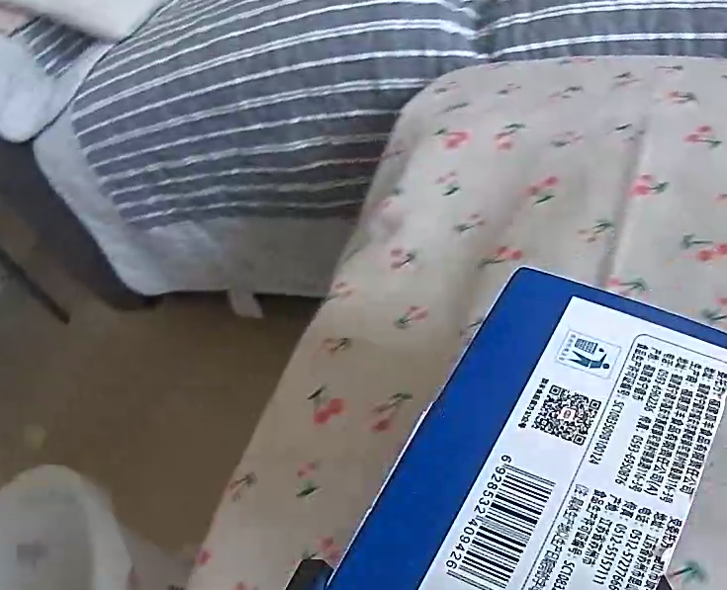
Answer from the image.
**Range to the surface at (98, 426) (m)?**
About 0.831 m

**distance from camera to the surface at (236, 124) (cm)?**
About 49.1 cm

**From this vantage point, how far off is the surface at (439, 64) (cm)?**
About 37.3 cm

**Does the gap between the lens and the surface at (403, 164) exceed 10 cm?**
Yes

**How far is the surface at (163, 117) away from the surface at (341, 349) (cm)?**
About 38.2 cm

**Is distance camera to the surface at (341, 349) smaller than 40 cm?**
Yes

